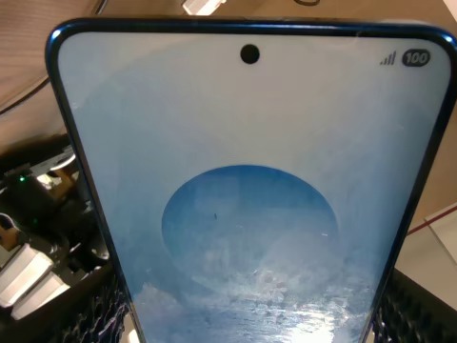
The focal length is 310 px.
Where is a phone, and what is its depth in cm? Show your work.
Location: (256, 128)
Opposite edges: (86, 180), (425, 181)
Span in the image = sqrt((425 - 86)^2 + (181 - 180)^2) = 339 px
True span ≈ 7.9 cm
Distance = focal length * true span / span in the image = 310 * 7.9 / 339 = 7.2 cm
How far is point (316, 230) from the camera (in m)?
0.078
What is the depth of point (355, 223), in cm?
7.7
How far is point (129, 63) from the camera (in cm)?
6.0
